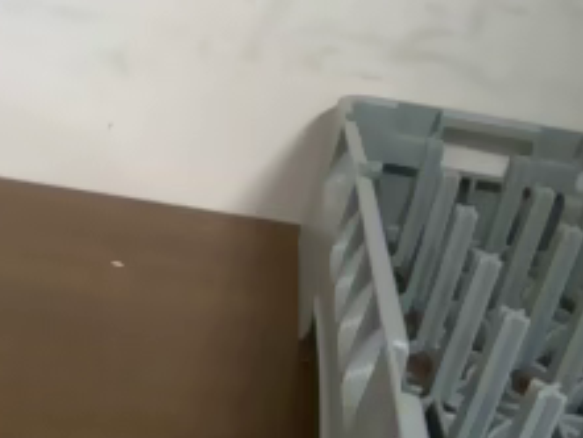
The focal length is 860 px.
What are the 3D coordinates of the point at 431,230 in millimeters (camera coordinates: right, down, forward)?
(85, 9, 555)

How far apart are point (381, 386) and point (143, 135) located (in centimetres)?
35.9

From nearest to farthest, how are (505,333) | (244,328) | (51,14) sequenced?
(505,333), (244,328), (51,14)

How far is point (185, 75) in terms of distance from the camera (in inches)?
23.03

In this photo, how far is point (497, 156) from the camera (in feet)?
1.961

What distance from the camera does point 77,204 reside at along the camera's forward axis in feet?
1.941

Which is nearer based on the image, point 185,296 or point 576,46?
point 185,296

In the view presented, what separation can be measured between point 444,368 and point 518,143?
22.1 cm

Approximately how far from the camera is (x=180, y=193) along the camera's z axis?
618mm

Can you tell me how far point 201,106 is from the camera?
23.37 inches

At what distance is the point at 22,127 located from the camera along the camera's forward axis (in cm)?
59.3

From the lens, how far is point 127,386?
412mm

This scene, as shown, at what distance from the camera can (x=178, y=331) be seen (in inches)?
18.44

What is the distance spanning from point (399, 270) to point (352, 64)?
14.0 centimetres

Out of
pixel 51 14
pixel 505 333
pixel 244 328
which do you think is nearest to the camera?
pixel 505 333

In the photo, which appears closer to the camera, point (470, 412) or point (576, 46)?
point (470, 412)

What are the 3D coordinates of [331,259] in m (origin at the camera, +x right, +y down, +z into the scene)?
(0.017, 0.020, 0.420)

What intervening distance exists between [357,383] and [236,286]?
220 mm

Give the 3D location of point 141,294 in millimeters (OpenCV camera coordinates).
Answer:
(-89, 44, 497)

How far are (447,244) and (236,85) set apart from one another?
0.177 metres

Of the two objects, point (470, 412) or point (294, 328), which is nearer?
point (470, 412)

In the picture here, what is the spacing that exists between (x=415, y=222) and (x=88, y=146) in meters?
0.231

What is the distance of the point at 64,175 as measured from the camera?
60.8 centimetres
